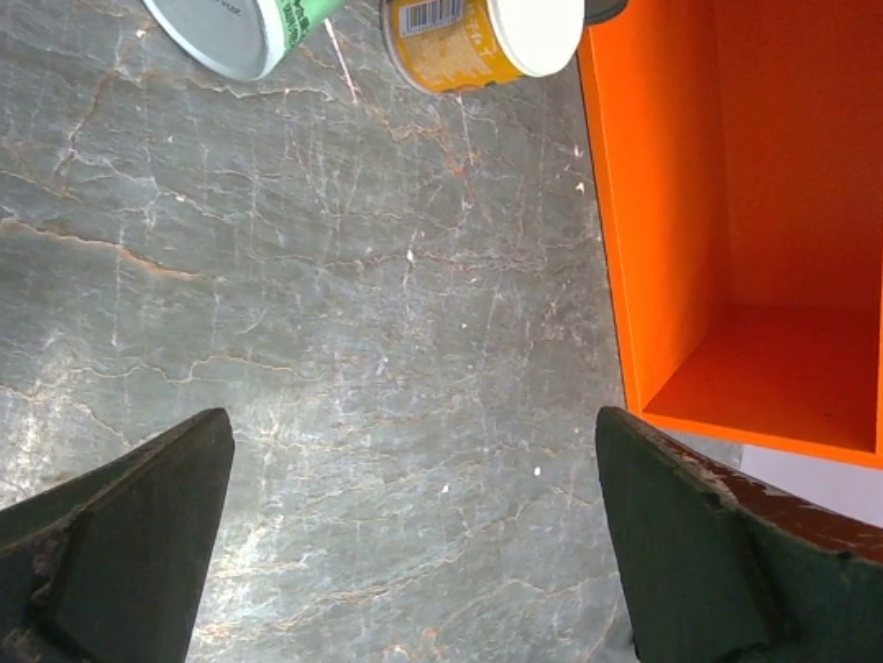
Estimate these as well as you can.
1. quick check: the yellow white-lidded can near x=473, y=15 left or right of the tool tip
right
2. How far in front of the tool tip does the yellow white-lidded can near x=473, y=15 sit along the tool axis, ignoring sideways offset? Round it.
about 20 centimetres
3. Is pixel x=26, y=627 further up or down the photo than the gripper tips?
down
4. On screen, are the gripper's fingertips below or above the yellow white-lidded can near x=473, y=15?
below
